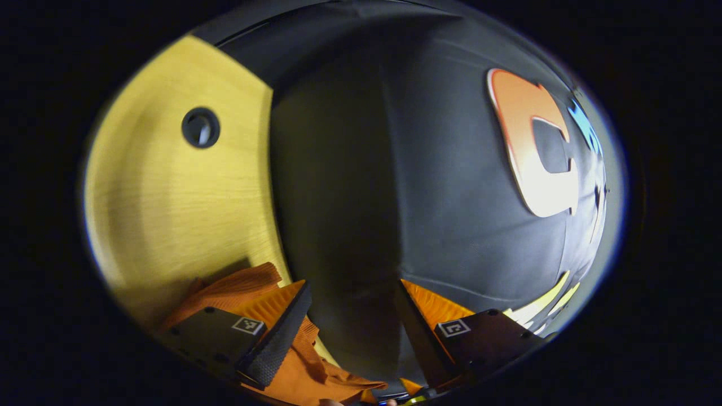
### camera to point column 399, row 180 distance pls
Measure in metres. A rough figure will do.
0.17 m from the camera.

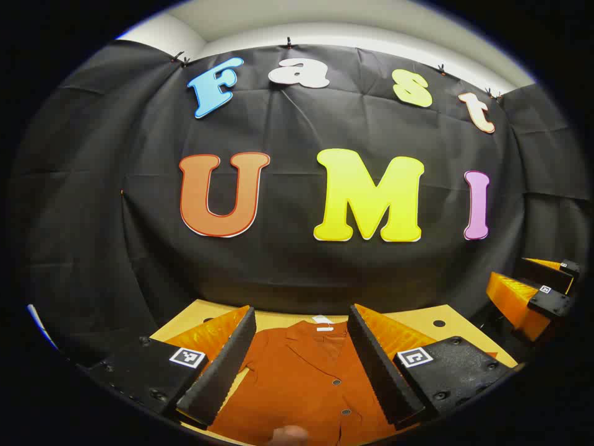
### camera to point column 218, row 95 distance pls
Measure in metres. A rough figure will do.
0.56 m from the camera.

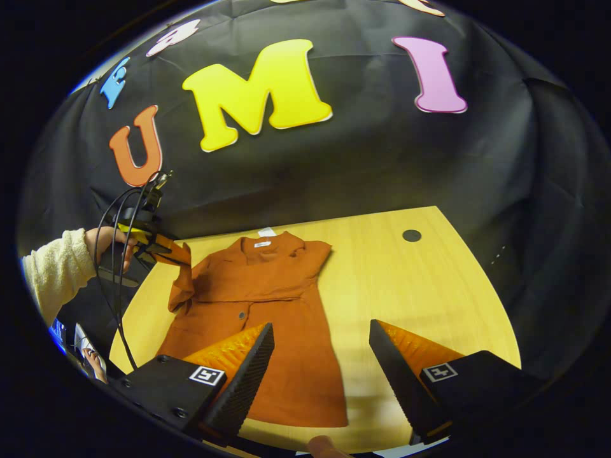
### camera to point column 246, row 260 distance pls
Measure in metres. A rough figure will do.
0.60 m from the camera.

